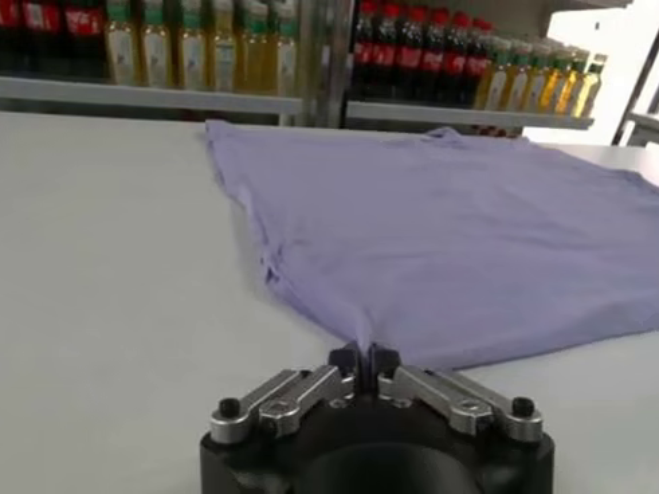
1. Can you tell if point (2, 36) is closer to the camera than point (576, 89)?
Yes.
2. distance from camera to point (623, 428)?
8.5 inches.
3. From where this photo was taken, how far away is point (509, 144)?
26.7 inches.
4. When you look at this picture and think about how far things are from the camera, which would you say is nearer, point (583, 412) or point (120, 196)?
Point (583, 412).
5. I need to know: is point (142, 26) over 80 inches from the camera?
No.
